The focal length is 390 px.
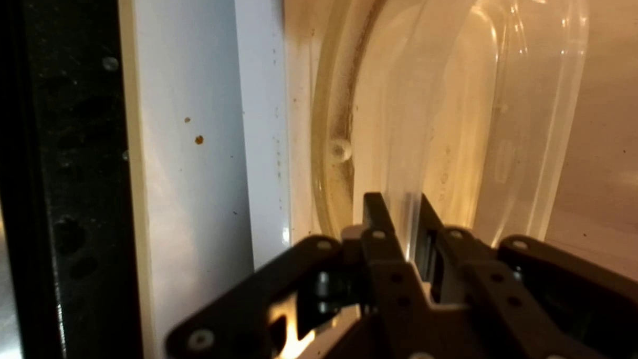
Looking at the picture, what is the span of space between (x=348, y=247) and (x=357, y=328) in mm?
40

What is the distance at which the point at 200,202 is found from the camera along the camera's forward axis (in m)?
0.240

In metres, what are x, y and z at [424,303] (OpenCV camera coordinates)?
(0.024, 0.029, 0.089)

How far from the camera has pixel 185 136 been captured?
22.2 centimetres

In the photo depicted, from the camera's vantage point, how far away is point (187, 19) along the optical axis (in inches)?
8.13

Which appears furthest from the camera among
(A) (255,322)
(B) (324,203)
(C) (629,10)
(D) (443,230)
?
(C) (629,10)

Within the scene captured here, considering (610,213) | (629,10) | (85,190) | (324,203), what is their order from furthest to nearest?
(610,213) → (629,10) → (85,190) → (324,203)

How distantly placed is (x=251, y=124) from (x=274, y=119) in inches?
0.76

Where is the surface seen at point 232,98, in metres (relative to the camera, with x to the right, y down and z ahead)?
(-0.053, -0.050, 0.239)

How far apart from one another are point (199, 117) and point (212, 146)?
0.020m

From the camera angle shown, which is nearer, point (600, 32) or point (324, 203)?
point (324, 203)

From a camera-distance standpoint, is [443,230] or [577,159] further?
[577,159]

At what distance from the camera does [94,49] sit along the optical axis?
240 mm

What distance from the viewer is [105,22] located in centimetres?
24.0

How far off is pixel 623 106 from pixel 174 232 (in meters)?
0.422

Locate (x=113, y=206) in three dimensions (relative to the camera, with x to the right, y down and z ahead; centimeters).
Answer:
(-14.2, 1.9, 27.0)

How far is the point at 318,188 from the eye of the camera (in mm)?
214

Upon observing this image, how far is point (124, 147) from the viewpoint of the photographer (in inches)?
10.46

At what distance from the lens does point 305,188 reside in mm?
211

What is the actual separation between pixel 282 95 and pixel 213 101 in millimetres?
59

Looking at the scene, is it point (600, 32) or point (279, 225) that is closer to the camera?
point (279, 225)

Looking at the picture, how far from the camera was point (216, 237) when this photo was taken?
25.5 cm

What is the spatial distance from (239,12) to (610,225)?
428 mm
